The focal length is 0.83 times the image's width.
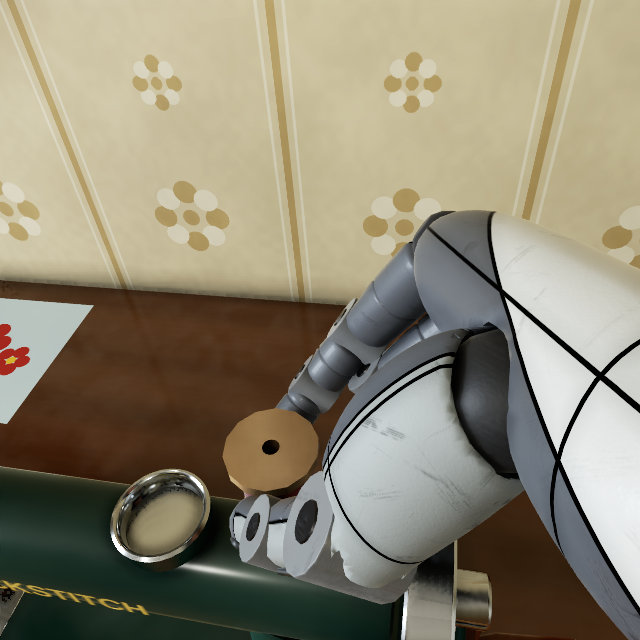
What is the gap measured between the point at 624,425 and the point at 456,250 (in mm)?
57

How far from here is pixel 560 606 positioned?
423 millimetres

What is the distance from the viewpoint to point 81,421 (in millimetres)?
589

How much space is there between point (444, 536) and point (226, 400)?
522 mm

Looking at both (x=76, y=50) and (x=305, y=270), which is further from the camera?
(x=305, y=270)

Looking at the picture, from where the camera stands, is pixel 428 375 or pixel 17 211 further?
pixel 17 211

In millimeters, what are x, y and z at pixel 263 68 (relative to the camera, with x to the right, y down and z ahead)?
(-55, -245, 521)

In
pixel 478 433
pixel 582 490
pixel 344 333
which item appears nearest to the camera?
pixel 582 490

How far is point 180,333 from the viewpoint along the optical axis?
684mm

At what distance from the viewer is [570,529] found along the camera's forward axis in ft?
0.21

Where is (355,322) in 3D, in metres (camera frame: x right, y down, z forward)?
(0.011, 0.001, 0.168)

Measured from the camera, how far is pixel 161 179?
629 millimetres

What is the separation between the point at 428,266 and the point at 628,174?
0.51 meters

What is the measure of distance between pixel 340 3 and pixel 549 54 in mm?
189

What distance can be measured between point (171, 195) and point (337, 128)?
0.729 ft

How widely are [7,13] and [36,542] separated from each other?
0.53 metres

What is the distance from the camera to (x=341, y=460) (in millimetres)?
99

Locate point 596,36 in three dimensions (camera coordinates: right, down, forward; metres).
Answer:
(0.234, -0.240, 0.454)

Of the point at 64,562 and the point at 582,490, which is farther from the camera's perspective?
the point at 64,562

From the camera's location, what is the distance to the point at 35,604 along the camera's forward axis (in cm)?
39.9

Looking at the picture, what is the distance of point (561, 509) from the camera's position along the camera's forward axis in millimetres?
65

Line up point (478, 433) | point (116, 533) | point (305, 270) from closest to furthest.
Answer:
point (478, 433)
point (116, 533)
point (305, 270)

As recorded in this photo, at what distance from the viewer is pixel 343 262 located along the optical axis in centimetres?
66.4
